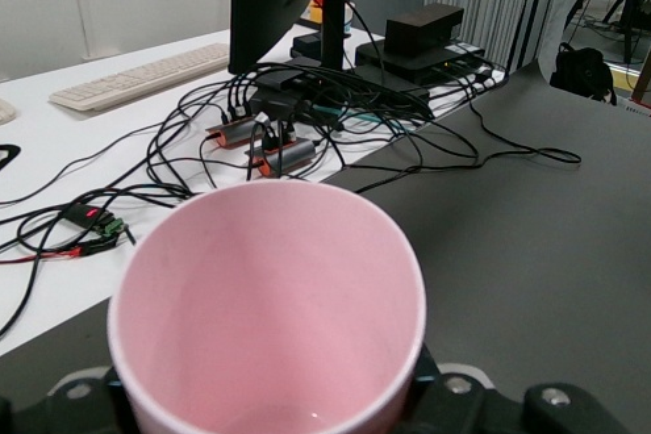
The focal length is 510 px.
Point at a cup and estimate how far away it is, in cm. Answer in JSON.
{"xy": [267, 309], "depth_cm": 15.8}
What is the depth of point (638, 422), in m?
0.443
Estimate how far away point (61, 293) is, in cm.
55.6
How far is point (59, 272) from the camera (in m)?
0.581
